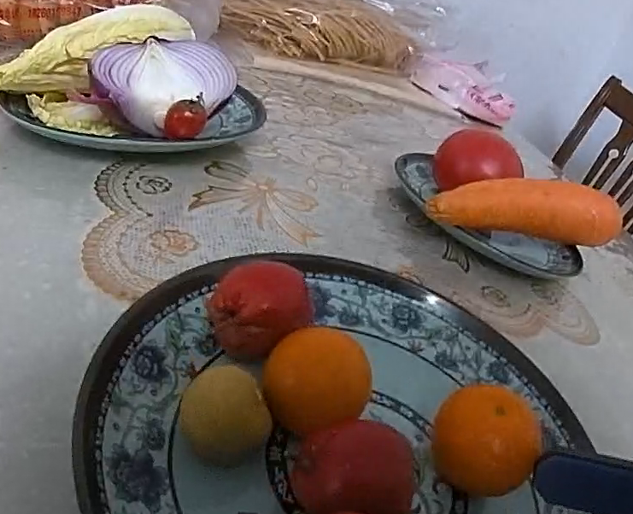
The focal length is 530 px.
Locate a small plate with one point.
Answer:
[512, 246]

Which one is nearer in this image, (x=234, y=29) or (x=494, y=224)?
(x=494, y=224)

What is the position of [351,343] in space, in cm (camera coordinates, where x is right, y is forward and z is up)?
(1.0, 14.6, -2.4)

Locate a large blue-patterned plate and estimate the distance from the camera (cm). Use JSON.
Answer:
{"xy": [126, 412], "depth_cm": 12.9}

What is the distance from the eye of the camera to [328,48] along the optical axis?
23.34 inches

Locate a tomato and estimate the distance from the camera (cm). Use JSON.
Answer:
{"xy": [477, 158], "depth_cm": 33.5}

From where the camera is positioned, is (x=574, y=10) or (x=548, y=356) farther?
(x=574, y=10)

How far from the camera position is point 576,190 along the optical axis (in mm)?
326

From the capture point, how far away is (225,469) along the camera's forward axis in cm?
13.1

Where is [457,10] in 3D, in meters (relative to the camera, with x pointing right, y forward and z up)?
(0.334, 1.186, 0.641)

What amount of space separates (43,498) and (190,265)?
117 millimetres

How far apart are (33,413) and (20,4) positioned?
1.424ft

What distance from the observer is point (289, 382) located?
13.5 centimetres

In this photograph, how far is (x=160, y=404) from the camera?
0.139 metres

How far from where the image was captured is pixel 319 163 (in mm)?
351

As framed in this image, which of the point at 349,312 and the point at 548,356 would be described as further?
the point at 548,356

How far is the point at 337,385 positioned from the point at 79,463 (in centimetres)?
6.9

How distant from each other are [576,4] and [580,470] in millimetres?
1502

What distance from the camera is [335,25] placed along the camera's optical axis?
0.592 m

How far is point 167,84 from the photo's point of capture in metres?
0.268
